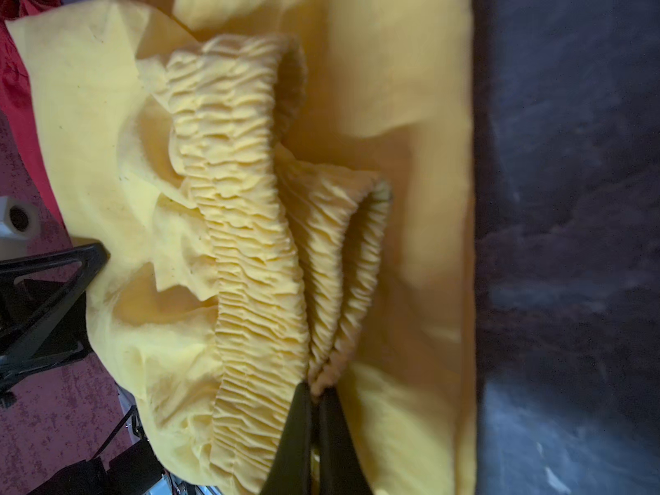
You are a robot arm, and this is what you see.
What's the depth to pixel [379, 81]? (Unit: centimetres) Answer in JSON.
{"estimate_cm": 8.0}
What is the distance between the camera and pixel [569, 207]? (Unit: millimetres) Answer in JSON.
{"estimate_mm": 72}
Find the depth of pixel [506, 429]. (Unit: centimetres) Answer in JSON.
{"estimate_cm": 9.5}
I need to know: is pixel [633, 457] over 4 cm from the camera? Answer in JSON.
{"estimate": true}
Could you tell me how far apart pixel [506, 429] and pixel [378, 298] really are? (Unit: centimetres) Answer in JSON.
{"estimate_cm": 5.6}
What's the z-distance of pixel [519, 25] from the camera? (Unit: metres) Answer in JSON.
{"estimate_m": 0.068}
